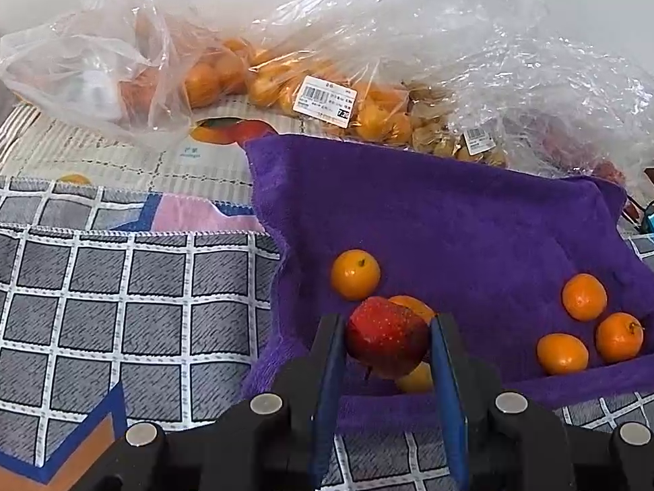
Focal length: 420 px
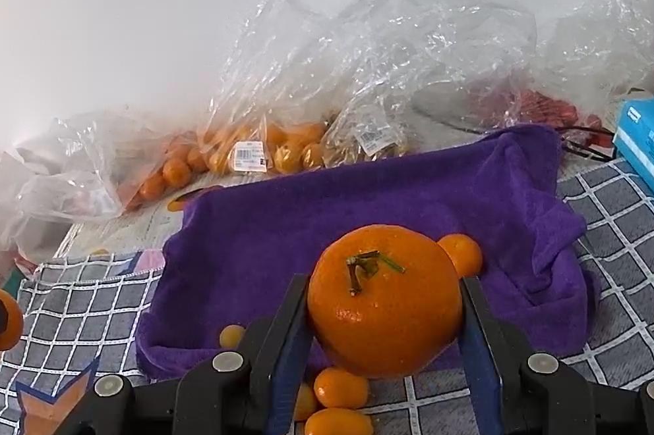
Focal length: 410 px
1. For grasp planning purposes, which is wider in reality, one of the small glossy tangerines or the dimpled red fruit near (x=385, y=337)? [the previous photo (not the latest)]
the small glossy tangerines
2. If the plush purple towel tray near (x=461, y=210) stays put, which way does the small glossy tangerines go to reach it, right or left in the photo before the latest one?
left
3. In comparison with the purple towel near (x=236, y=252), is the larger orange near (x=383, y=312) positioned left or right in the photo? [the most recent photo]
right
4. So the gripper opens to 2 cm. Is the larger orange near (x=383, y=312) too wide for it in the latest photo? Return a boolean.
true
